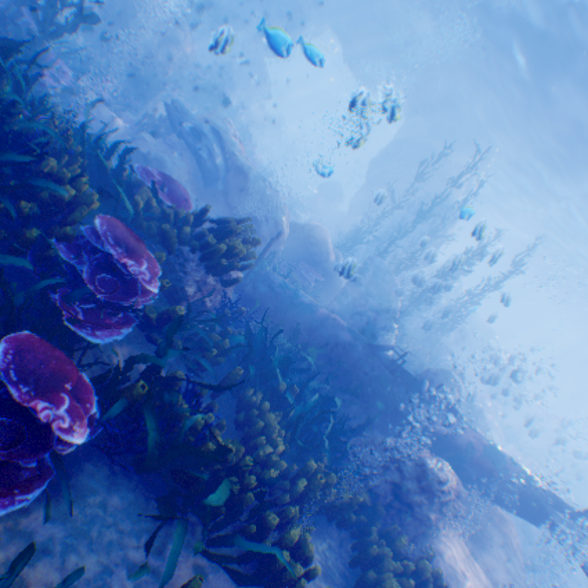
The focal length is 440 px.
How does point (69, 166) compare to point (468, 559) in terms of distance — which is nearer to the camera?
point (69, 166)

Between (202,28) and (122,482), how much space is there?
31402mm

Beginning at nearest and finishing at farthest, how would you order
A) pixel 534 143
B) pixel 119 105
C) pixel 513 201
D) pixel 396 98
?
pixel 396 98 < pixel 119 105 < pixel 534 143 < pixel 513 201

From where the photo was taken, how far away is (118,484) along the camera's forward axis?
4199 mm

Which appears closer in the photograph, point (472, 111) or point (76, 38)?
point (76, 38)

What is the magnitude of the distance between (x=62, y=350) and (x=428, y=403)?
8.04 meters

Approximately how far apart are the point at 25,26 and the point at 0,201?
320 inches

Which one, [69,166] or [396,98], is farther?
[396,98]

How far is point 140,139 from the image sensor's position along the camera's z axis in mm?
12792

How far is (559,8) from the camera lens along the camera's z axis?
15.4 m

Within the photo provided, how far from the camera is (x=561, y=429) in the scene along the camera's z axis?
33213 mm

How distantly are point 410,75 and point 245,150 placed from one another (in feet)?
41.2

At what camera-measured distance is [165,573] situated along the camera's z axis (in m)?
3.46

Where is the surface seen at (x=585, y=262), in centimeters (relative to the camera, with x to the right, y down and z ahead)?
(2223, -242, 3402)

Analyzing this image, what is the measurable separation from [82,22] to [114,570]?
29.8 ft

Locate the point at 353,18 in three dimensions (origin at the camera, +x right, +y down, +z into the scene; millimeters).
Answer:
(3717, -17268, 27912)

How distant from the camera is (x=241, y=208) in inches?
513

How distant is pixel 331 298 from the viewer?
627 inches

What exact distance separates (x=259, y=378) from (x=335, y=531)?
249 centimetres

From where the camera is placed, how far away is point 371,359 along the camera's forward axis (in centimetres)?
994

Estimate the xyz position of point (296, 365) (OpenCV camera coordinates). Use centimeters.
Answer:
(5, 142, 869)

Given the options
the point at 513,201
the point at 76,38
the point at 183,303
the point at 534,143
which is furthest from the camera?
the point at 513,201

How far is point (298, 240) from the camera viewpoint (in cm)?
1575
